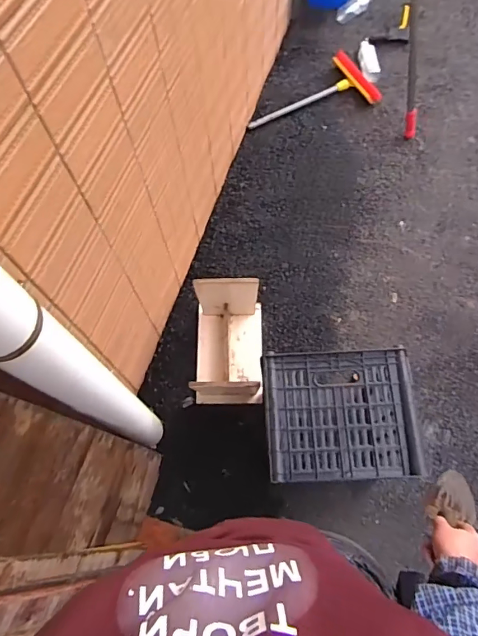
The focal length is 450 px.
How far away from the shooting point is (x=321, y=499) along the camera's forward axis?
134.3 centimetres

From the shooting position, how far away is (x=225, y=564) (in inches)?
12.02

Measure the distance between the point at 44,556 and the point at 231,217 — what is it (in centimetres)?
122.7

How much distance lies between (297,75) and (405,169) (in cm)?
62.0

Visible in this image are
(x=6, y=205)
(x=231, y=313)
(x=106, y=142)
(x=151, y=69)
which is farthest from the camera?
(x=231, y=313)

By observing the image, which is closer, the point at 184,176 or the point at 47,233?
the point at 47,233

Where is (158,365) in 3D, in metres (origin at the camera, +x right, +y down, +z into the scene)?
(-0.266, 0.155, 1.463)

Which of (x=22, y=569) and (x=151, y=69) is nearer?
(x=22, y=569)

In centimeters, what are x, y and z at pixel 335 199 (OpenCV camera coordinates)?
(36.7, -45.2, 169.2)

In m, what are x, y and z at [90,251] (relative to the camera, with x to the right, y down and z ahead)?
(-0.313, -0.141, 0.937)

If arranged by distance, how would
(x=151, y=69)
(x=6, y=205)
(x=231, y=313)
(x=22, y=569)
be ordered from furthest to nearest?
(x=231, y=313) > (x=151, y=69) > (x=22, y=569) > (x=6, y=205)

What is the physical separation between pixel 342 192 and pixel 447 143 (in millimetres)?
480

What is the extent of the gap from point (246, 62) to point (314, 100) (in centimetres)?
40.7

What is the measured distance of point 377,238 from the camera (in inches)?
64.19

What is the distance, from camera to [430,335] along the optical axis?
4.839ft

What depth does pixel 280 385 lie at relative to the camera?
3.277ft

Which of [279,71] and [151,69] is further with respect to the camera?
[279,71]

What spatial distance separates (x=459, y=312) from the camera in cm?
149.6

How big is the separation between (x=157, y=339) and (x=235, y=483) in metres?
0.520

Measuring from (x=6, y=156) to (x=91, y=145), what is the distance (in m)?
0.213

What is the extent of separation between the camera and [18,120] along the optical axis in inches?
25.62

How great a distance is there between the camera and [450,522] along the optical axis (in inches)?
27.65

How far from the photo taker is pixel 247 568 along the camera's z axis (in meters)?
0.305
